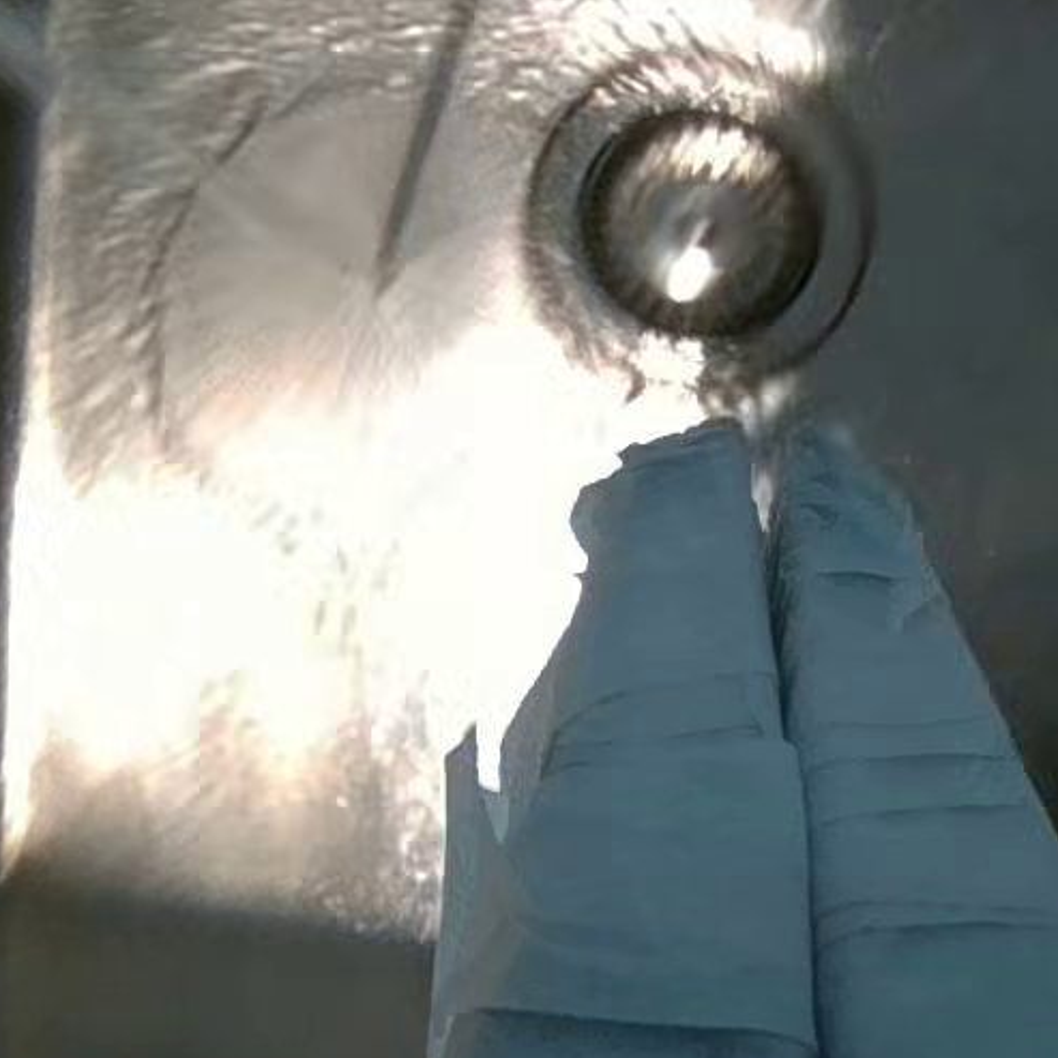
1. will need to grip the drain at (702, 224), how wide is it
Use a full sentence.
The breadth of the drain at (702, 224) is about 11.8 centimeters.
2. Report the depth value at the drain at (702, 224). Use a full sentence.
The photo places the drain at (702, 224) at a depth of 48.1 centimeters.
